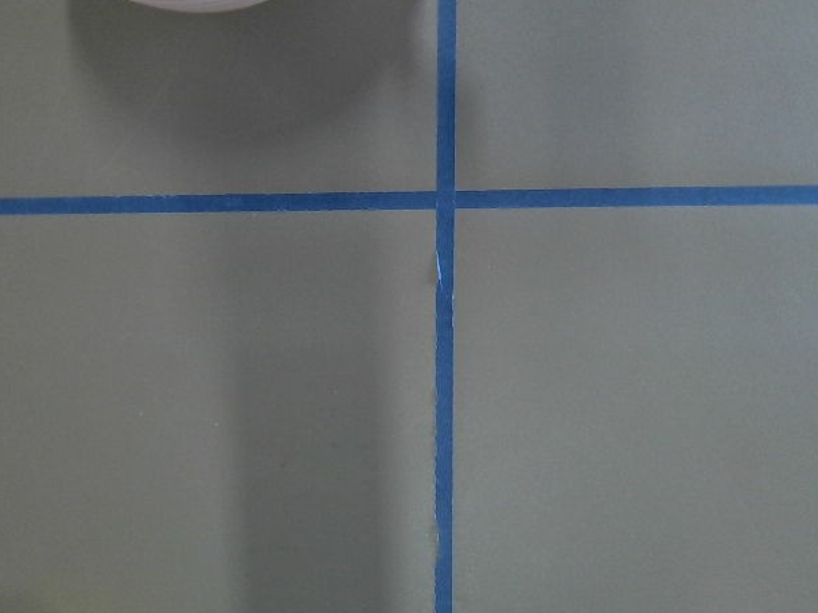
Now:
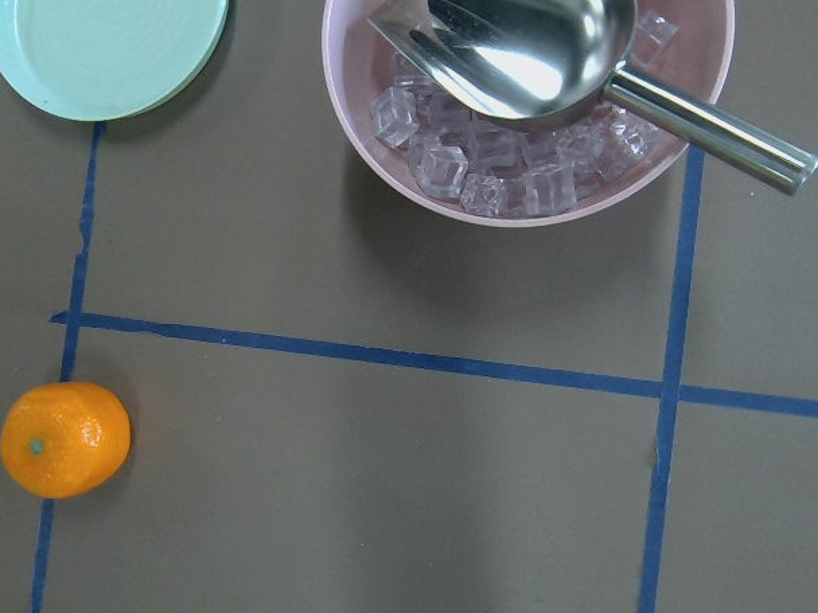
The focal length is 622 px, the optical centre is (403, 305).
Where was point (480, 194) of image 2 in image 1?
out of view
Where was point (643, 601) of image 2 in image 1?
[441, 428]
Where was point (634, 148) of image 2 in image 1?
out of view
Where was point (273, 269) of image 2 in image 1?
[4, 123]
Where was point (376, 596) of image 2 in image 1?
[164, 465]
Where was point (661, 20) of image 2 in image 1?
out of view
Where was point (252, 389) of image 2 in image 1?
[1, 261]
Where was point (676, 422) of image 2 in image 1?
[455, 233]
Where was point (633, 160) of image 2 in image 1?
out of view
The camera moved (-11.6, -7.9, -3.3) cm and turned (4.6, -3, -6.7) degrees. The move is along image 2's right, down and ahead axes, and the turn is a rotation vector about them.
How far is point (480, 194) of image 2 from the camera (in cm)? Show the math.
Same point in image 1: out of view, so can't triangulate
Depth ≈ 35.0 cm
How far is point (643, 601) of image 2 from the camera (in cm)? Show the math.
Same point in image 1: (441, 428)
Lens distortion: small
With the camera's turn undone = (441, 428) rotated by (-4.6, 3, 6.7) degrees = (457, 487)
Disparity in x = 457 - 643 = -186 px
Pixels from centre = 457 - 403 = 54 px
Depth = (focal length × move right - pixels from centre × move ahead) / disparity = (622 × (-11.6) - 54 × (-3.3)) / (-186) = (-7215.2 - (-178.2)) / (-186) = -7037 / (-186) = 37.8 cm
